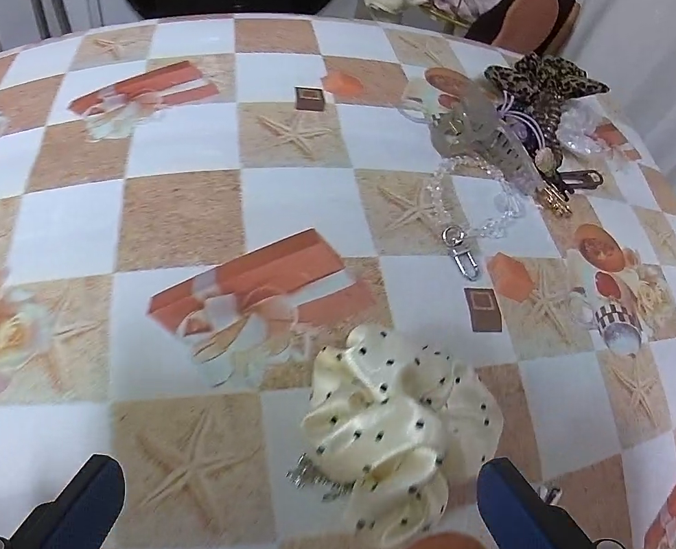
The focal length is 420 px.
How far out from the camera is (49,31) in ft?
1.783

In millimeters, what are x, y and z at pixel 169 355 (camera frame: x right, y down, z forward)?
(-74, 34, 172)

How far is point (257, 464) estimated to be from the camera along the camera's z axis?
157mm

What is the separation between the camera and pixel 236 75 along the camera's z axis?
0.276 m

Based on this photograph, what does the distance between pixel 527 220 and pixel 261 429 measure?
21.3 centimetres

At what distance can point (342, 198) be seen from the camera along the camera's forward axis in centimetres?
23.6

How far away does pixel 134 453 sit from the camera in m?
0.148

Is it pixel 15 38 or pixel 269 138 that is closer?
pixel 269 138

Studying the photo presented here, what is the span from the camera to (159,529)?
0.440 ft

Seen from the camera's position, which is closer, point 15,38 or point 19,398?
point 19,398

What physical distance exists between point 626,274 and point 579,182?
3.29 inches

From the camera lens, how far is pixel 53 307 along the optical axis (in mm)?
171

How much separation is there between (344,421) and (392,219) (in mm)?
131

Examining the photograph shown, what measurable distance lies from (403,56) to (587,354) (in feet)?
0.899

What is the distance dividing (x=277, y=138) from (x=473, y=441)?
7.89 inches

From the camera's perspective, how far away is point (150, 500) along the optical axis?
0.457ft

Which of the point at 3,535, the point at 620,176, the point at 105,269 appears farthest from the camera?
the point at 620,176

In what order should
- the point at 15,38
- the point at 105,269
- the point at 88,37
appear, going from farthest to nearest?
the point at 15,38, the point at 88,37, the point at 105,269

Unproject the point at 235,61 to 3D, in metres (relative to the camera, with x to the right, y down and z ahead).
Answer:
(-0.072, -0.164, 0.285)

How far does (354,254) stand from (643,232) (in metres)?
0.277

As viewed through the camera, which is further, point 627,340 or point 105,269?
point 627,340

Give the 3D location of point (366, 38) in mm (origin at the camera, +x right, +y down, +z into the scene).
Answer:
(29, -211, 335)

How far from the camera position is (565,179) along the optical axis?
0.299m
